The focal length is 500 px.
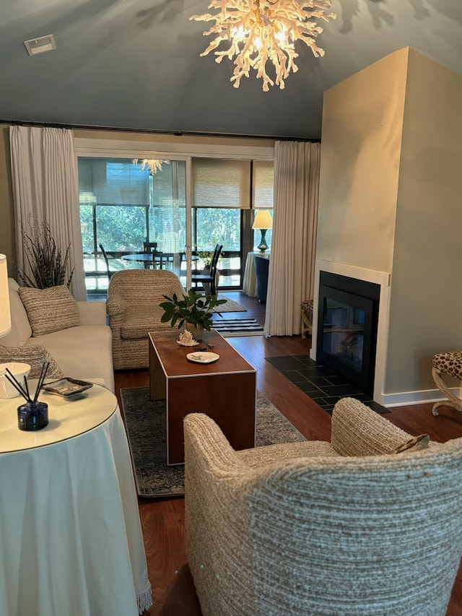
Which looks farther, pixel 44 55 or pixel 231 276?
pixel 231 276

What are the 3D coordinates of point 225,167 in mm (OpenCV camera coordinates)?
(-78, -2030, 7195)

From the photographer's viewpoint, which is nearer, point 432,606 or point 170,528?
point 432,606

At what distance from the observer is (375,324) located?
389 cm

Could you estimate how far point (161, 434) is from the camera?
10.6 feet

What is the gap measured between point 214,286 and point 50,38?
13.9 ft

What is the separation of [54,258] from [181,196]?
161cm

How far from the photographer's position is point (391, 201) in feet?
11.9

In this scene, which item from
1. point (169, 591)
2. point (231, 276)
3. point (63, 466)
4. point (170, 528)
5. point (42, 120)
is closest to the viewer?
point (63, 466)

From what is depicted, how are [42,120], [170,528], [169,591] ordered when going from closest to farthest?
1. [169,591]
2. [170,528]
3. [42,120]

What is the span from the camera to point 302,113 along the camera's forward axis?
17.8ft

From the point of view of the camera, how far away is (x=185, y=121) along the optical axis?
215 inches

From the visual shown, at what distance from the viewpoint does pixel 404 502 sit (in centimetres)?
109

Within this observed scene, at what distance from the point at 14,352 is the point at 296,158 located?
174 inches

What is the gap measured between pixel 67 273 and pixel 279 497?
4.80 meters

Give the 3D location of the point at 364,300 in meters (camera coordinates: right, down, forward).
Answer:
(1.07, -0.06, 4.00)

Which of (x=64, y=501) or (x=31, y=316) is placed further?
(x=31, y=316)

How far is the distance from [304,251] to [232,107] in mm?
1887

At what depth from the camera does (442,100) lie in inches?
140

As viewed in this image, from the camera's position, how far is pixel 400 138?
351 cm

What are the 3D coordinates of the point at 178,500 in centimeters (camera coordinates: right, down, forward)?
(-27, 98, 256)

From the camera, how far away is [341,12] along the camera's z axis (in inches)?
136

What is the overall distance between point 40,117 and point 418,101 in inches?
143
